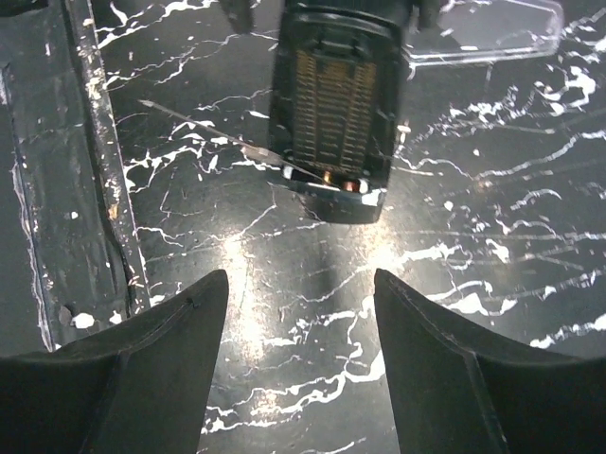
Could you estimate how far the surface at (191,401) is from the camera?
0.104 m.

distance from the surface at (191,401) to the surface at (188,170)?
0.239 m.

Guess how far the surface at (243,76) is from the lens.
0.312 m.

In this picture, how far from the camera is the surface at (188,170)?
0.312 m.

Is the surface at (184,338) further away from the camera than the surface at (243,115)? Reply YES or NO.
NO.

